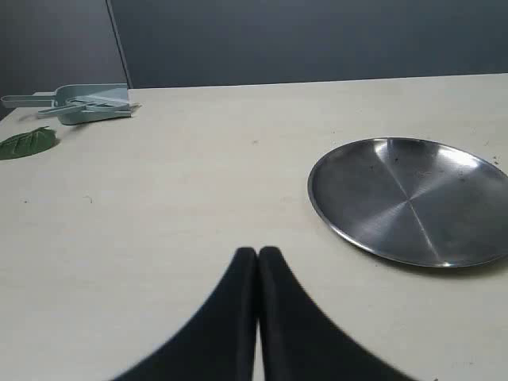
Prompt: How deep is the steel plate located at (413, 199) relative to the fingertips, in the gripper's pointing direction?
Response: 26.1 cm.

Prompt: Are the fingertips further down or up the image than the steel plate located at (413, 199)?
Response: Down.

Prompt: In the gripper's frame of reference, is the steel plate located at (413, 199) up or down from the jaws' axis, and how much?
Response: Down 9.3 cm.

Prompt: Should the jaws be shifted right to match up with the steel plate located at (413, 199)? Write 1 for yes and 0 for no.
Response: 1

